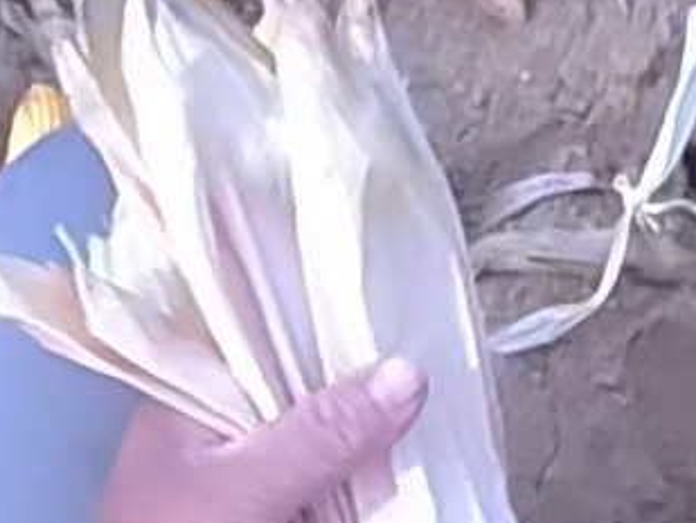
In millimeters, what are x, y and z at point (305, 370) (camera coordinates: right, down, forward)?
(-11, 28, 396)

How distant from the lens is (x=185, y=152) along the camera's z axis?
14.90 inches

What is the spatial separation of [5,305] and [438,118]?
0.712m

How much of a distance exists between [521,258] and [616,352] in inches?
3.33

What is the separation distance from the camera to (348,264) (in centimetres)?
39.2

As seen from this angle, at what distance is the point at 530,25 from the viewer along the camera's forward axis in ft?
3.545

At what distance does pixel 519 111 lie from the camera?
3.437ft

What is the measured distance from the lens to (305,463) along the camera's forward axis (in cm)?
38.2

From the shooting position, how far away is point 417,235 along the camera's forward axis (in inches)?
15.95

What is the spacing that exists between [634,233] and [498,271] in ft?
0.286

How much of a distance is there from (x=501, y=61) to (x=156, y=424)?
2.342 feet

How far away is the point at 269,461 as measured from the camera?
0.383m

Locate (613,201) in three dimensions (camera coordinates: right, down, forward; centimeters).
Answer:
(16.8, -3.7, 94.4)

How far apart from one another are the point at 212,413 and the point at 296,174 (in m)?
0.064

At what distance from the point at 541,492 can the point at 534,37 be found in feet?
1.168

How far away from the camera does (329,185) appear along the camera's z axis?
0.387 meters

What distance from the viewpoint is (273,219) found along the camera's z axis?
1.283ft

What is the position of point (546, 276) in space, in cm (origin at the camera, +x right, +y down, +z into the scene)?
(12.3, 1.0, 93.1)
